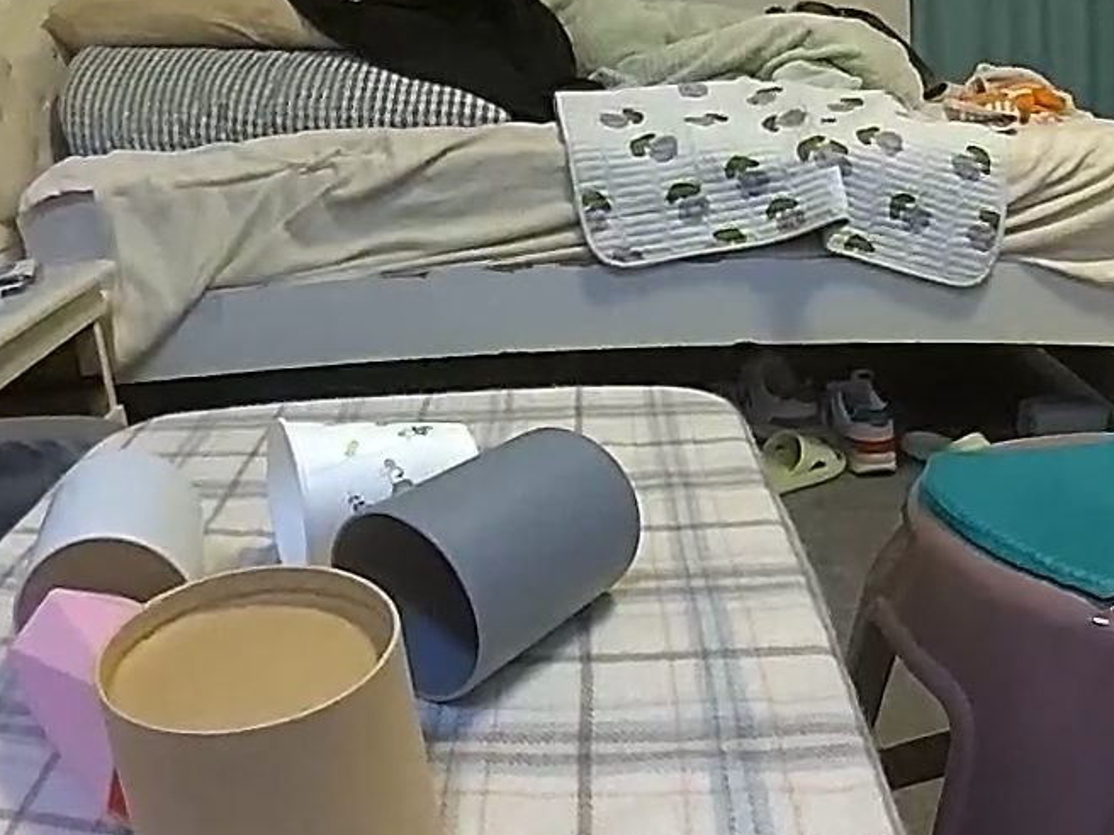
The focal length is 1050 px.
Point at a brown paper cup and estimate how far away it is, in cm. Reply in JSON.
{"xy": [262, 708], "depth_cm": 22.9}
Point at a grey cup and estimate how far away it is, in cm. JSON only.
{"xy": [517, 540], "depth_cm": 35.3}
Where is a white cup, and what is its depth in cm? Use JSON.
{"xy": [326, 470], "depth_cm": 41.7}
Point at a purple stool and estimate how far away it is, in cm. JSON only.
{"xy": [1091, 708], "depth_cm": 47.2}
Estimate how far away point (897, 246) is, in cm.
141.9
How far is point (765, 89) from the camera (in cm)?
149.5
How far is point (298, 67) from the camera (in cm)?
162.8
